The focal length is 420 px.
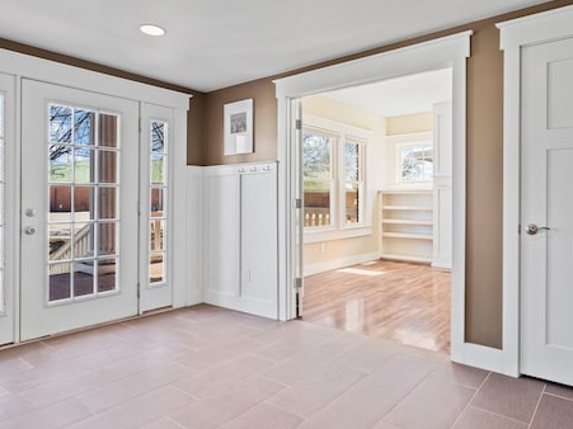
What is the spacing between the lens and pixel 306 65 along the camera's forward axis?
3.68 metres

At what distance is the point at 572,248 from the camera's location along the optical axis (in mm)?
2327

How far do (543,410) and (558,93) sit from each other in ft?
5.96

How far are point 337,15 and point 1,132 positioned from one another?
2.66 metres

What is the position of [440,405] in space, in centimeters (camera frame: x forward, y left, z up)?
(227, -85, -105)

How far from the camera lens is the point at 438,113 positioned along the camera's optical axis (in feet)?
20.0

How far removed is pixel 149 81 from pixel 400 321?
3.36 metres

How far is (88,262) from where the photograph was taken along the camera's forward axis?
3.88 metres

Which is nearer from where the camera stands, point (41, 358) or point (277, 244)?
point (41, 358)

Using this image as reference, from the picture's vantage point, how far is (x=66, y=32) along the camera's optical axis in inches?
123

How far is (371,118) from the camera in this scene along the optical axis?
7.00 meters

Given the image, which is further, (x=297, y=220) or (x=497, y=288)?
(x=297, y=220)

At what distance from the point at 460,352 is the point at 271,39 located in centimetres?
263

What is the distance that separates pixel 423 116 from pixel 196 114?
4.10 metres

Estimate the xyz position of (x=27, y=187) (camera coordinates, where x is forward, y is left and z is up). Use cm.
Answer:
(351, 201, 22)

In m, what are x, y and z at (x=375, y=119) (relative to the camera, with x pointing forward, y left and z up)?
(7.09, -1.56, 1.66)

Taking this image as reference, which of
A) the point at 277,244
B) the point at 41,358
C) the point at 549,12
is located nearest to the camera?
the point at 549,12

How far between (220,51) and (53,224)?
1.97 meters

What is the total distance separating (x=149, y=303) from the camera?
431 cm

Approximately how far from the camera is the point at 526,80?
243 centimetres

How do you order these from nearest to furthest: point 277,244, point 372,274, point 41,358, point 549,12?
point 549,12, point 41,358, point 277,244, point 372,274

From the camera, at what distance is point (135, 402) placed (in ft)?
8.16

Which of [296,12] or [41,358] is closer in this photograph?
[296,12]
